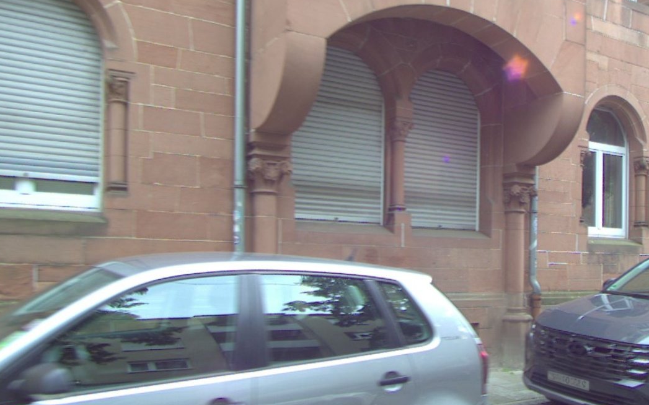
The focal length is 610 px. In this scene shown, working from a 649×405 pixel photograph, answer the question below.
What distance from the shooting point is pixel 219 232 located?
6261 millimetres

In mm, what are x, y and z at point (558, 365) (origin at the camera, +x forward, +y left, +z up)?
(4970, -1973, -1316)

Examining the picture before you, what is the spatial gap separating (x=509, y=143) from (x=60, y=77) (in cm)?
534

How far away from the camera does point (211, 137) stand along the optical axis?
626 centimetres

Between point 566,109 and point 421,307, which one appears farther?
point 566,109

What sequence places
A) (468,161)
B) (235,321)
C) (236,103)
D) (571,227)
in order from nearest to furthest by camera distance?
(235,321) < (236,103) < (468,161) < (571,227)

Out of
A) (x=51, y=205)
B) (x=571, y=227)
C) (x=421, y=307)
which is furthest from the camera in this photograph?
(x=571, y=227)

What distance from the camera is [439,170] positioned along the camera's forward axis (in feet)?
26.4

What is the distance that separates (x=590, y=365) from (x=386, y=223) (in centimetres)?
312

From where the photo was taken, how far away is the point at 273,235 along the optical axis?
21.3ft

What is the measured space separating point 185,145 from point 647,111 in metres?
7.60

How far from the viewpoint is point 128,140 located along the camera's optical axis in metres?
5.88

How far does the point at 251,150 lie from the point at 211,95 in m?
0.69

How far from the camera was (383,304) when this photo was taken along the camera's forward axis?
324cm

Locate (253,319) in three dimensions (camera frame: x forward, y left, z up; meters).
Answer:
(2.78, 0.33, -0.52)

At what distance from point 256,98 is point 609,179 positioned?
6.85m

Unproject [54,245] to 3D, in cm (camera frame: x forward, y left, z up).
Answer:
(553, 240, -37)

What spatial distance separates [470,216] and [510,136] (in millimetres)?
1128

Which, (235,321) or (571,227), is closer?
(235,321)

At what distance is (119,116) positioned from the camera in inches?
232

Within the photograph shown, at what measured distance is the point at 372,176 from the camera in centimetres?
751

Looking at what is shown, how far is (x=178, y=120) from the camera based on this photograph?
244 inches

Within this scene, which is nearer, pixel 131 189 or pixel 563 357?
pixel 563 357
